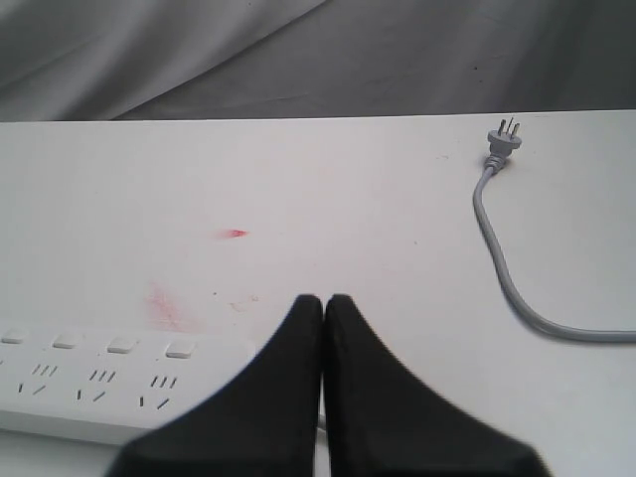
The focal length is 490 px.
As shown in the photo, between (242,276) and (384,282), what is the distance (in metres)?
0.118

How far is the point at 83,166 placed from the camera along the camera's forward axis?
63.6cm

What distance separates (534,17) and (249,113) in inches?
27.68

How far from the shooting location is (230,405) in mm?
68

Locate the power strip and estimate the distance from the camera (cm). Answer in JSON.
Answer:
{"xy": [100, 382], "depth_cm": 30.8}

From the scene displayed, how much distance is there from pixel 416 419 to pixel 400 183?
46.4 cm

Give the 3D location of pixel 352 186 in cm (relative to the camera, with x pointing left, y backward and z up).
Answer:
(-3.8, -52.3, 3.3)

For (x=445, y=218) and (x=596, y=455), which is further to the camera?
(x=445, y=218)

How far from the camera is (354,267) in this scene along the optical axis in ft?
1.337

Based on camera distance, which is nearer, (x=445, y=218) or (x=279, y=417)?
(x=279, y=417)

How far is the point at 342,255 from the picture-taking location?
42.2cm

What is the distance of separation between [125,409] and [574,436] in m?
0.252

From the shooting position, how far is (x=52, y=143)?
28.18 inches

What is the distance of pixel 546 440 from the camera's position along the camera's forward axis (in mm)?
267

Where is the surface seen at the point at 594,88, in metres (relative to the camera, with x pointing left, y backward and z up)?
(-0.623, -1.110, 0.288)

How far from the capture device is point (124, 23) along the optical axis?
1.216 meters

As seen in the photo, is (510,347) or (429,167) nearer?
(510,347)

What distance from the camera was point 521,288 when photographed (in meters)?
0.366
